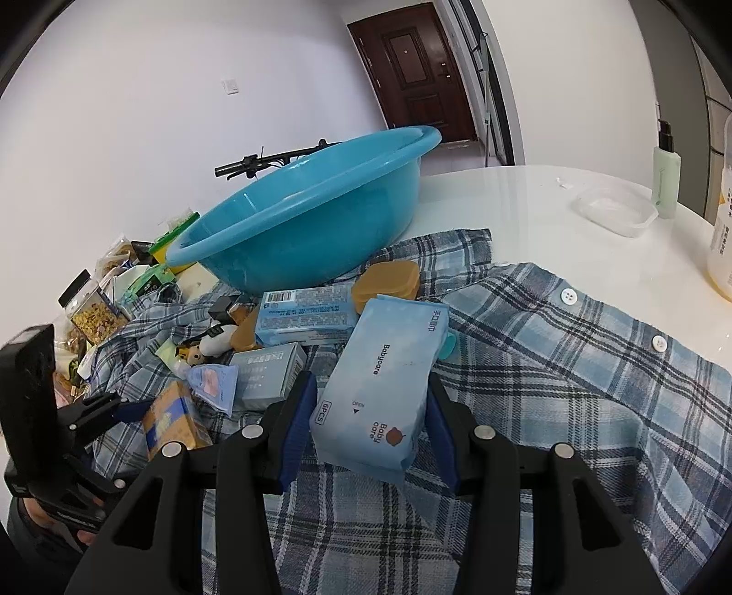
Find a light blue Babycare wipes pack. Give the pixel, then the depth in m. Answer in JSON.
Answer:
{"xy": [379, 380], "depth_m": 0.107}

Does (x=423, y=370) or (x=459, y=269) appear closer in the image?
(x=423, y=370)

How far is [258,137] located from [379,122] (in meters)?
2.58

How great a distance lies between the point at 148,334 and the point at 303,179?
1.125 feet

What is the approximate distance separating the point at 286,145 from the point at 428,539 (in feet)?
5.76

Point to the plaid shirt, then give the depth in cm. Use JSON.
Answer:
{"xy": [572, 389], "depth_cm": 11.0}

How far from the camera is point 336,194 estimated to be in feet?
0.56

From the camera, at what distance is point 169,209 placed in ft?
2.56

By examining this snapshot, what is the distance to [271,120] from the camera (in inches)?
50.43

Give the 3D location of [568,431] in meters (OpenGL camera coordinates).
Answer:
(0.097, -0.060, -0.098)

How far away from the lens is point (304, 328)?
0.625ft

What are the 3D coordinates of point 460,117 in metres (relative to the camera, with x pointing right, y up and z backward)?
(1.316, 2.568, -3.041)

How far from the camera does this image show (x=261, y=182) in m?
0.42

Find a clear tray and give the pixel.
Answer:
(616,213)

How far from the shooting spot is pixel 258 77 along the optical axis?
1.13 metres

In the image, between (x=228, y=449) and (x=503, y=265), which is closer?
(x=228, y=449)

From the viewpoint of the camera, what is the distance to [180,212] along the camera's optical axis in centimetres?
82.9

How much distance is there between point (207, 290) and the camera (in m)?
0.39

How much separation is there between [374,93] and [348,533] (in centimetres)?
425.3

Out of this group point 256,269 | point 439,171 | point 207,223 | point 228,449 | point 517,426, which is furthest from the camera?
point 439,171
